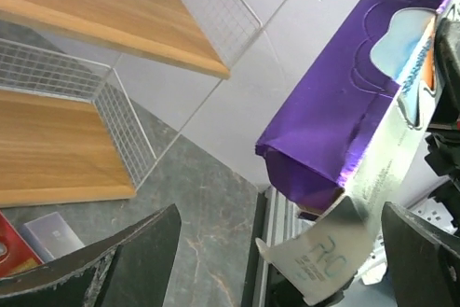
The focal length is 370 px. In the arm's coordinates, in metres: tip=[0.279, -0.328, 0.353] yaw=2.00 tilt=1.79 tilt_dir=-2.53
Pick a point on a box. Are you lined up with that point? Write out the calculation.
Box: pixel (49, 235)
Going straight down, the gripper lands at: (279, 212)
Error right in the image ≈ -0.084 m
Error up in the image ≈ 0.164 m (measured in the arm's xy plane; from this camera angle, the point appears below the landing spot)
Image right, in the arm's axes = (cos(yaw), sin(yaw)) = (cos(2.00), sin(2.00)) = (-0.416, 0.909)
Image up, in the arm's axes = (-sin(yaw), cos(yaw)) = (-0.909, -0.416)
Move = error right * image right + error up * image up = -0.084 * (-0.416, 0.909) + 0.164 * (-0.909, -0.416) = (-0.114, -0.145) m
New position = tip + move = (0.279, -0.328) + (-0.114, -0.145) = (0.165, -0.473) m
Distance to move = sqrt((-0.114)^2 + (-0.145)^2) = 0.184 m
Lined up (within 0.02 m)? 0.184 >= 0.02, so no
